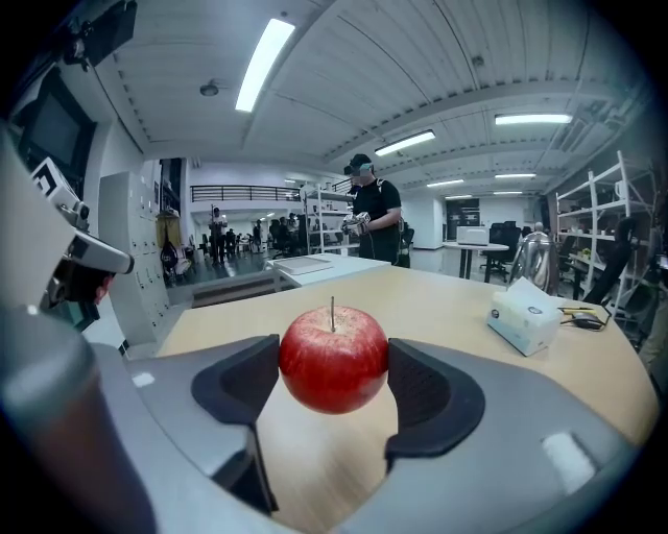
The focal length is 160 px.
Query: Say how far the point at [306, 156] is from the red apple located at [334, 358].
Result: Around 4.04 m
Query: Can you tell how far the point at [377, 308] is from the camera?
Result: Around 0.42 m
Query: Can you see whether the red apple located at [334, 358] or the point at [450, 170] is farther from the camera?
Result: The point at [450, 170]
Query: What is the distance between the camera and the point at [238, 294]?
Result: Around 2.27 m
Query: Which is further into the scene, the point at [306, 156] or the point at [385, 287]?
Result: The point at [306, 156]
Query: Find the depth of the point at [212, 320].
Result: Around 0.36 m
